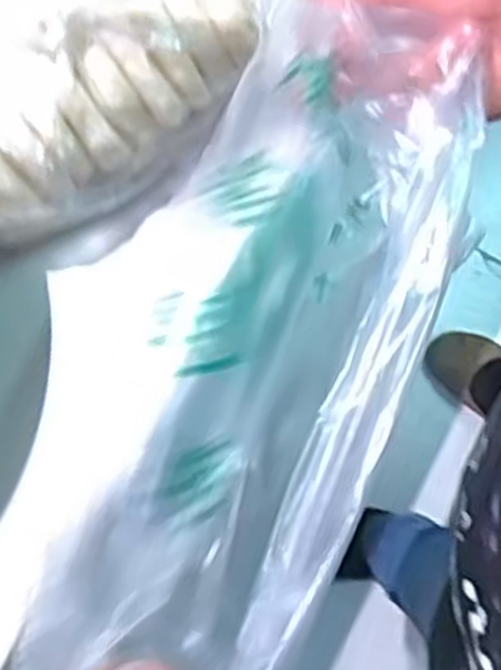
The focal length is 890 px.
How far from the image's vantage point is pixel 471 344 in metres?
1.312

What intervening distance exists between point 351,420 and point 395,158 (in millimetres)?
110

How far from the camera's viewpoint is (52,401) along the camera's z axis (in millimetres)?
488

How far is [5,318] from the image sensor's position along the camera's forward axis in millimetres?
471

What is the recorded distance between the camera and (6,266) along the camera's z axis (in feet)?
1.530

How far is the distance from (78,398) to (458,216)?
0.778 feet

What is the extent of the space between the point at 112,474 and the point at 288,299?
169 millimetres

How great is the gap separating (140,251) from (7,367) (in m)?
0.092

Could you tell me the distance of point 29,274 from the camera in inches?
18.64

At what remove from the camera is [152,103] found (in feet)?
1.383

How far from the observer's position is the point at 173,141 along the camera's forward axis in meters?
0.456

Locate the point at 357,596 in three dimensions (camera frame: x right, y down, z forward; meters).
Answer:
(0.138, 0.331, 1.221)

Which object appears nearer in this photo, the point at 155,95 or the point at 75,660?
the point at 75,660

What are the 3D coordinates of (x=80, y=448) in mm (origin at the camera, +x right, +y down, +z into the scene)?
(-91, 59, 491)

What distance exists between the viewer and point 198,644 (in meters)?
0.363

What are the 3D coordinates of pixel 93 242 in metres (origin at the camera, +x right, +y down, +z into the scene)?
(-0.085, -0.051, 0.481)

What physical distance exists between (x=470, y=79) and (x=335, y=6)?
0.216 feet

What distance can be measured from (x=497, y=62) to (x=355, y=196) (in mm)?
85

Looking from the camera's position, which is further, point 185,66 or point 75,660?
point 185,66

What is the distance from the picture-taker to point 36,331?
0.480m
